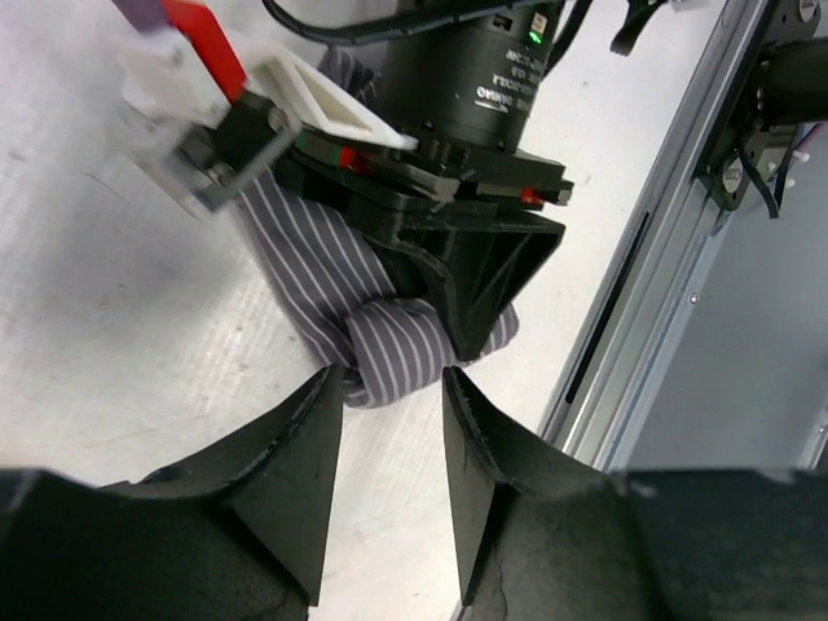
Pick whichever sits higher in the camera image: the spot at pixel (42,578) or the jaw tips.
the jaw tips
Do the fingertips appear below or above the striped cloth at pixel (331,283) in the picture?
below
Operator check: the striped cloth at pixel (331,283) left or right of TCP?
left
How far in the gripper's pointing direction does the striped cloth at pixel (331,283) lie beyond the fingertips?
3.3 in
